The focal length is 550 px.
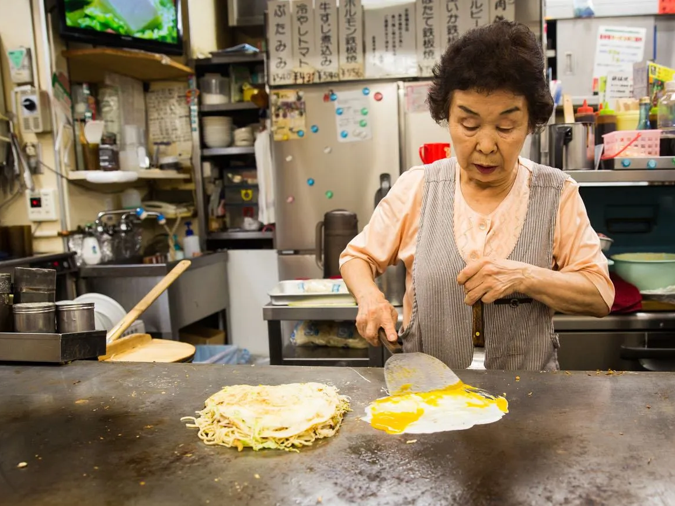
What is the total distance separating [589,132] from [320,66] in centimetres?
195

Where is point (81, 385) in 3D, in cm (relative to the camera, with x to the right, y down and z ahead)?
(-69, 36, 150)

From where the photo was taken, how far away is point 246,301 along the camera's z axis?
177 inches

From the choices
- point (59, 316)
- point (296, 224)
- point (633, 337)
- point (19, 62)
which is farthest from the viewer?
point (296, 224)

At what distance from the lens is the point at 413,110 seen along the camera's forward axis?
147 inches

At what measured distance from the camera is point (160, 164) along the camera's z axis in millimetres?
4245

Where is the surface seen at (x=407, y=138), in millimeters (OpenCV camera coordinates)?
(484, -793, 3797)

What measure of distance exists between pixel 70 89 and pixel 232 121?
4.09 feet

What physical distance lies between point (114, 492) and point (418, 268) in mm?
982

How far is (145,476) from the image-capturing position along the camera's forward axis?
99cm

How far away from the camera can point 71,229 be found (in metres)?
3.46

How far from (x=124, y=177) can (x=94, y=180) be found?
0.17 meters

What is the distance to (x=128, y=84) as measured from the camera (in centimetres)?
418

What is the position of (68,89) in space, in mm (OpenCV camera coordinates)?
(-1693, -1034, 3502)

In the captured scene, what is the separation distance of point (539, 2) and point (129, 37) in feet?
8.86

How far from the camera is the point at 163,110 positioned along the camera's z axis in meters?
4.44

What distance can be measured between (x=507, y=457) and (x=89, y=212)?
3.32 m

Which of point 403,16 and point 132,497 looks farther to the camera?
point 403,16

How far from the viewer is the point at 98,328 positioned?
2.78 m

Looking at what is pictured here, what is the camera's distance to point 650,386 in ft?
4.33

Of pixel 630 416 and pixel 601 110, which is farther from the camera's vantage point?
pixel 601 110

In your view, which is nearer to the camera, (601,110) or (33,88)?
(601,110)

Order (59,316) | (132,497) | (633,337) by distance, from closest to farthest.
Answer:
(132,497)
(59,316)
(633,337)
